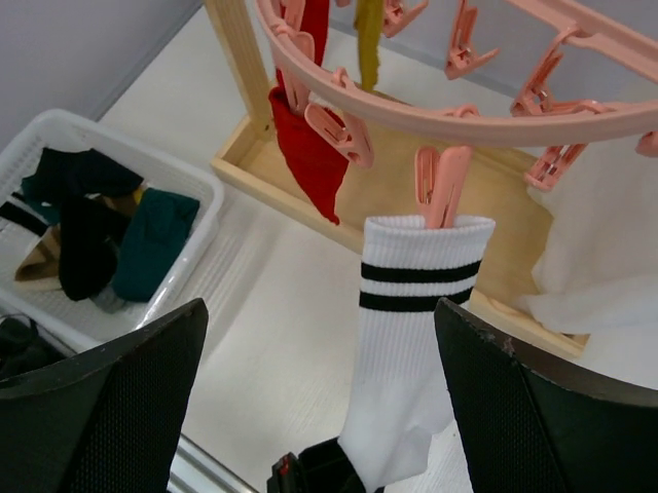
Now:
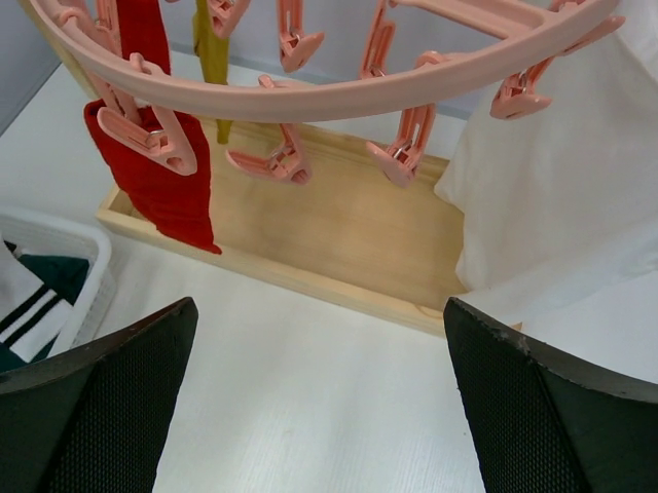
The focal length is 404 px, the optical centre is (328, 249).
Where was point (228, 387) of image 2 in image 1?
[302, 335]
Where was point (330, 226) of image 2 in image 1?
[417, 207]
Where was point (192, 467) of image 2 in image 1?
[262, 394]
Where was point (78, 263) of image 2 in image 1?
[192, 203]
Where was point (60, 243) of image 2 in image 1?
[179, 183]
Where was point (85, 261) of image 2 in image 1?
[197, 202]
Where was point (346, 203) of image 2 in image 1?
hidden
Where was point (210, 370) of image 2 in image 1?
[288, 316]
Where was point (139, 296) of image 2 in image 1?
[236, 240]
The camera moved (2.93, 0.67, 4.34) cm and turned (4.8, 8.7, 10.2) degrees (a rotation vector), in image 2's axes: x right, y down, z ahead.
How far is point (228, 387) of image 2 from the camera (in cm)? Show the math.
Same point in image 1: (302, 335)
Lens distortion: small
With the camera's turn undone = (302, 335) rotated by (-4.8, -8.7, -10.2) degrees = (258, 382)
Disparity in x = 258 − 228 = 30 px
Pixels from centre = 258 − 328 = -70 px
Depth = (focal length × move right − pixels from centre × move ahead) / disparity = (404 × 2.93 − (-70) × 4.34) / 30 = (1183.72 − (-303.8)) / 30 = 1487.52 / 30 = 49.6 cm
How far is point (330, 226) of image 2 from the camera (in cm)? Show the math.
Same point in image 1: (417, 207)
Lens distortion: small
With the camera's turn undone = (417, 207) rotated by (-4.8, -8.7, -10.2) degrees = (349, 232)
Disparity in x = 349 − 330 = 19 px
Pixels from centre = 349 − 328 = 21 px
Depth = (focal length × move right − pixels from centre × move ahead) / disparity = (404 × 2.93 − 21 × 4.34) / 19 = (1183.72 − 91.14) / 19 = 1092.58 / 19 = 57.5 cm
